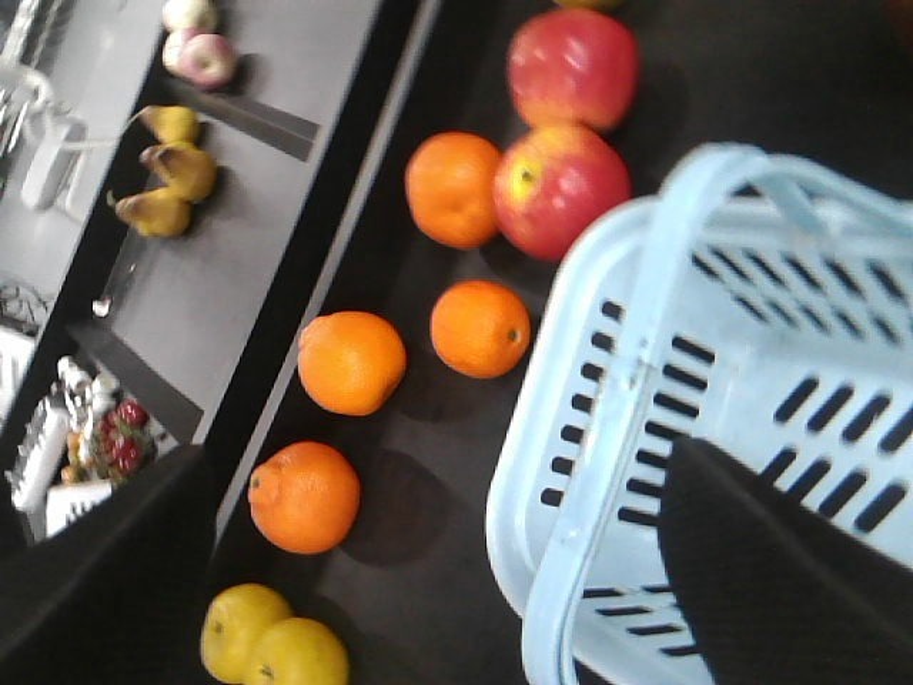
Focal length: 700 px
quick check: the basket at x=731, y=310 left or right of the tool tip Right
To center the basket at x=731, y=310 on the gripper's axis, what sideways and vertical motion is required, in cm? Right 16.4 cm, down 7.1 cm
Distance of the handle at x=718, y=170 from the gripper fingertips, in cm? 13.6 cm
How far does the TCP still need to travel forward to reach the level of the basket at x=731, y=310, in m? 0.261 m
